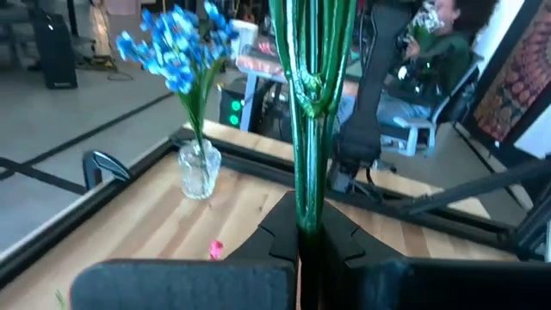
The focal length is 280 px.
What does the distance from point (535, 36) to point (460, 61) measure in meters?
2.18

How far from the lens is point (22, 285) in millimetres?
314

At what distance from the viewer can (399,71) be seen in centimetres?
147.0

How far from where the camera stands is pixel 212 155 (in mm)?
472

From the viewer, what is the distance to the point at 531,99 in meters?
2.51

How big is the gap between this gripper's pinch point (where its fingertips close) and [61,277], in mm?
368

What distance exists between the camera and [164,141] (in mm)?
600

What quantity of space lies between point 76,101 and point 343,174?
2.81m

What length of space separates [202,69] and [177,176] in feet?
0.87

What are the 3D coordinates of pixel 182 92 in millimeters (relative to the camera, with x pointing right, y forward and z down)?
(-126, 368, -86)

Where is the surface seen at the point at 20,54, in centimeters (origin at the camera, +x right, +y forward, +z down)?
(-266.1, 286.0, -106.3)

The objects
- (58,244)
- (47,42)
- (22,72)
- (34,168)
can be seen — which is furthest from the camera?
(22,72)

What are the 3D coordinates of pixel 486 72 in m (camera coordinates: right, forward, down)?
(2.666, 3.506, -1.075)

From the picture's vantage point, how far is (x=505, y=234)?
1.773 ft

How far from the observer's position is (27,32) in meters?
2.78

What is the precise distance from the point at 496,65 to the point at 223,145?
4005 mm

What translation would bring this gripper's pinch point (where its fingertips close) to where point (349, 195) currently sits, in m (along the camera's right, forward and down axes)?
(0.136, 0.457, 0.058)

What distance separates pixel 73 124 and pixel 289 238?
2.67 m

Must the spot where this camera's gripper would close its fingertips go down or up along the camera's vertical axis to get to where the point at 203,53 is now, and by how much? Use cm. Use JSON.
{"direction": "up", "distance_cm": 14.1}

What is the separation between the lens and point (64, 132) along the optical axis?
2061mm

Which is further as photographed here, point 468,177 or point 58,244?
point 468,177

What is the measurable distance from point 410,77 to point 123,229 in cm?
151.7

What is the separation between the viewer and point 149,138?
2.22 metres

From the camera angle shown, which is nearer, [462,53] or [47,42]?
[462,53]

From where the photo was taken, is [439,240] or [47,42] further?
[47,42]

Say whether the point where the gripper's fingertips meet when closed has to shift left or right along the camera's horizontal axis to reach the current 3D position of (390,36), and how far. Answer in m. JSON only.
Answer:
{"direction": "right", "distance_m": 0.183}

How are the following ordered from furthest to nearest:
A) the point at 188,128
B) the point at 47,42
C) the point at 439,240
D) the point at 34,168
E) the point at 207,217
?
the point at 47,42, the point at 34,168, the point at 188,128, the point at 439,240, the point at 207,217
